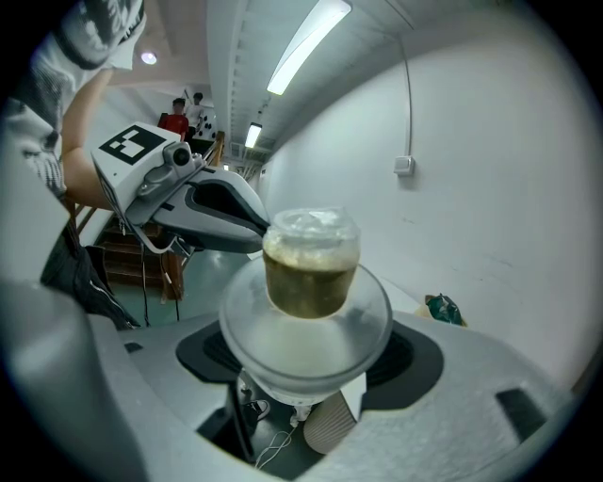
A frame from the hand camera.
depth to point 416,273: 52.9 cm.
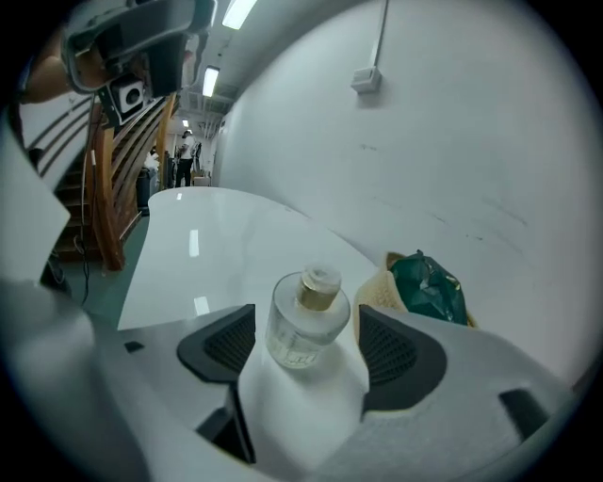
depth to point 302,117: 61.5 cm.
